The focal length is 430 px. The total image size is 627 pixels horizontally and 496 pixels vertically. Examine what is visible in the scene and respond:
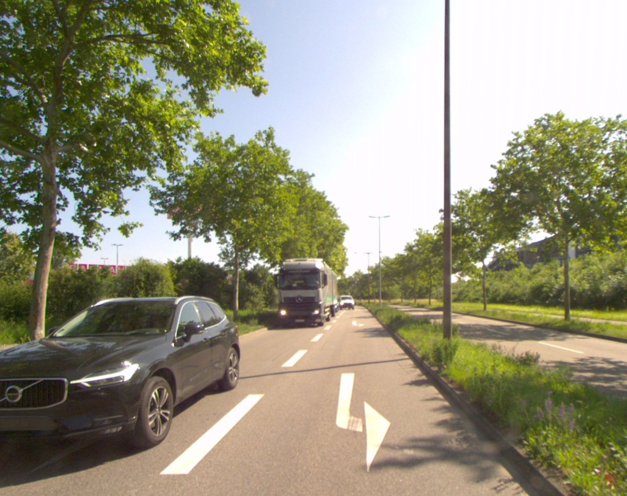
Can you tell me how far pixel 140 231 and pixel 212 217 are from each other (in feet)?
27.0

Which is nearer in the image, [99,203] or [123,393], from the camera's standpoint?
[123,393]

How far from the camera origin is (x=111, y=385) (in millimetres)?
4083

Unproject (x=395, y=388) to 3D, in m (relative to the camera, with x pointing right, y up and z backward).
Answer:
(1.48, -2.55, -7.34)

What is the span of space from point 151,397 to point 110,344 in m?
2.27

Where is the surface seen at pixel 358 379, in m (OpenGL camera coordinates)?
(0.91, -2.65, -8.25)

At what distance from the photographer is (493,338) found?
53.7 ft

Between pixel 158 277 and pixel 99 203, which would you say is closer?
pixel 99 203

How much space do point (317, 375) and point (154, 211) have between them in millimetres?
16776

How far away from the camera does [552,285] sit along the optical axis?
160 ft

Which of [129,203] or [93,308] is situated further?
[93,308]

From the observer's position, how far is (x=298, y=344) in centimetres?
1529

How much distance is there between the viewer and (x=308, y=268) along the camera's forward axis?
2348 centimetres

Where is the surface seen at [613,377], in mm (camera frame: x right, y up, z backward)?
(6307, -2717, -8245)

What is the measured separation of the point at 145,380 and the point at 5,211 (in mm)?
10222

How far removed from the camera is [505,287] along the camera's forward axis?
64341 millimetres

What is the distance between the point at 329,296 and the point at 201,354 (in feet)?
72.2

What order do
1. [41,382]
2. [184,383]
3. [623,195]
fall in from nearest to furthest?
[41,382] < [184,383] < [623,195]

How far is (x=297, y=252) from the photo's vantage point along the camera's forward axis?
34.4 m

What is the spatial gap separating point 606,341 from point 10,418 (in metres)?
17.6

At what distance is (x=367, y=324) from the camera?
959 inches

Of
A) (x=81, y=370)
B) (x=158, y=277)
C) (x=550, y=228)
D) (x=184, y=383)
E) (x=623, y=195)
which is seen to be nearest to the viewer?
(x=81, y=370)

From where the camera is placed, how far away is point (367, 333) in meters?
19.2
